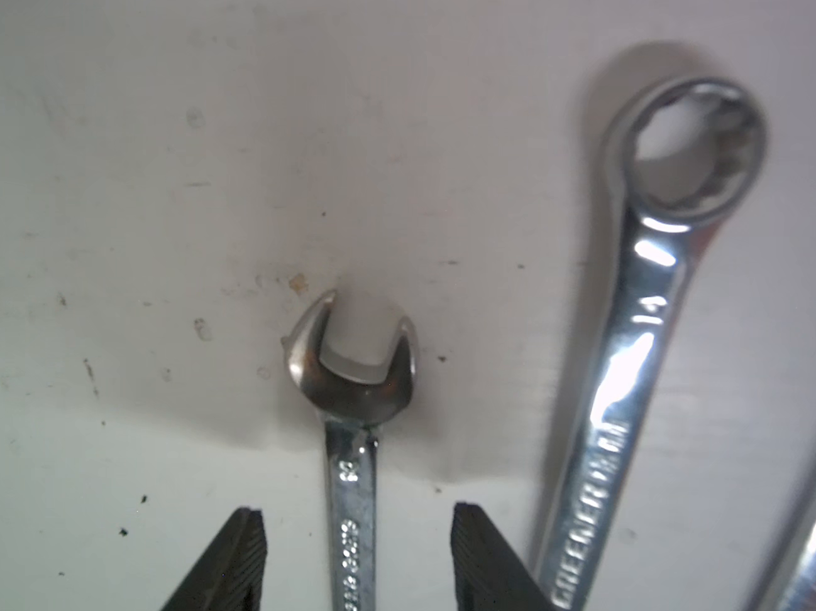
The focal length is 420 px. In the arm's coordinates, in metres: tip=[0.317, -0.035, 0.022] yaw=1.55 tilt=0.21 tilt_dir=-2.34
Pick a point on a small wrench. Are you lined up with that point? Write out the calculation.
Small wrench: pixel (352, 401)
Going straight down, the gripper lands at: (370, 481)
Gap right in the picture: about -0.004 m
Gap up in the picture: about 0.025 m
Picture right, in the arm's axes = (cos(yaw), sin(yaw)) = (cos(1.55), sin(1.55)) = (0.021, 1.000)
Picture up, in the arm's axes = (-sin(yaw), cos(yaw)) = (-1.000, 0.021)
Move = gap right * picture right + gap up * picture up = -0.004 * (0.021, 1.000) + 0.025 * (-1.000, 0.021) = (-0.025, -0.003) m
Goal = tip + move = (0.317, -0.035) + (-0.025, -0.003) = (0.292, -0.038) m
Length of the move = sqrt((-0.025)^2 + (-0.003)^2) = 0.025 m
Lined up (within 0.02 m)? 0.025 >= 0.02, so no
